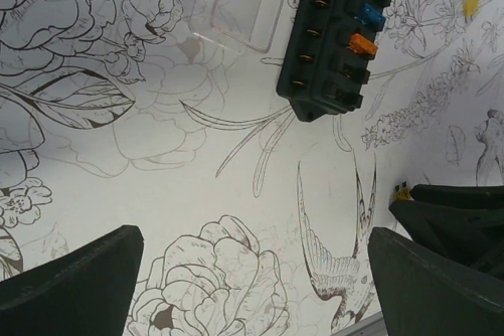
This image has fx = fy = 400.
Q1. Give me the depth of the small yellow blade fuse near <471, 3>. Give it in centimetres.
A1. 33.7

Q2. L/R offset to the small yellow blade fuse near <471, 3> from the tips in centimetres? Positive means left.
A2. -19.0

